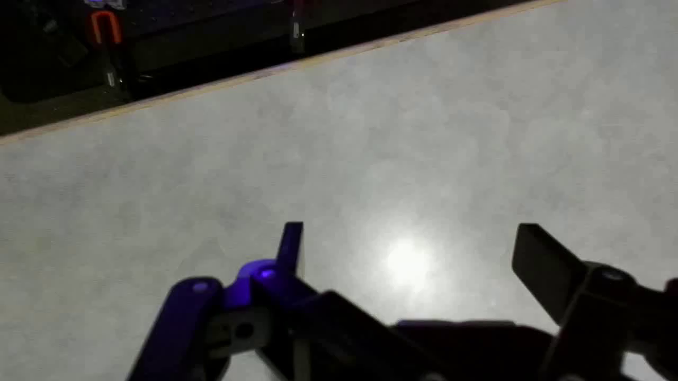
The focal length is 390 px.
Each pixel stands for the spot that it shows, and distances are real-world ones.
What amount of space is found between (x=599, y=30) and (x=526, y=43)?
0.335 feet

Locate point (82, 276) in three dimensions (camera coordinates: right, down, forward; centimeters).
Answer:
(-35.3, 11.6, 53.3)

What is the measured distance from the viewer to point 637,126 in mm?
551

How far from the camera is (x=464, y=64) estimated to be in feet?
1.718

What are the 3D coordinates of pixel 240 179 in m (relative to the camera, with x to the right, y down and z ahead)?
(-0.136, -0.017, 0.527)

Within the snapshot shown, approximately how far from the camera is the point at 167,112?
0.509 meters

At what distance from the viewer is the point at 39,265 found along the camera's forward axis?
1.730 ft

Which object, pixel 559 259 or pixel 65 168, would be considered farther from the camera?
pixel 65 168

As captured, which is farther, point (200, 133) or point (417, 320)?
point (417, 320)

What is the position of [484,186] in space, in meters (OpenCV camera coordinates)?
(0.203, -0.009, 0.550)

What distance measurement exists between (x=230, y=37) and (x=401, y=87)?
841 mm

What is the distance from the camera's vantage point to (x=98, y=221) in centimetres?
52.4

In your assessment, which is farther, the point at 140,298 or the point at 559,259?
the point at 140,298

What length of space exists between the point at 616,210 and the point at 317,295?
0.623 meters

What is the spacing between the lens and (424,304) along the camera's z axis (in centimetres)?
57.0

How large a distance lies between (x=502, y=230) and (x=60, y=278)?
621 millimetres

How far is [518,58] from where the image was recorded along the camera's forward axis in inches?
20.75

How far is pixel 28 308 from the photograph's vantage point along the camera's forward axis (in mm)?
535

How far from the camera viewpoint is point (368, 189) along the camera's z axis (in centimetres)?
54.0

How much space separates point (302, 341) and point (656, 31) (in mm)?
674

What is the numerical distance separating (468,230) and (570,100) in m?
0.229
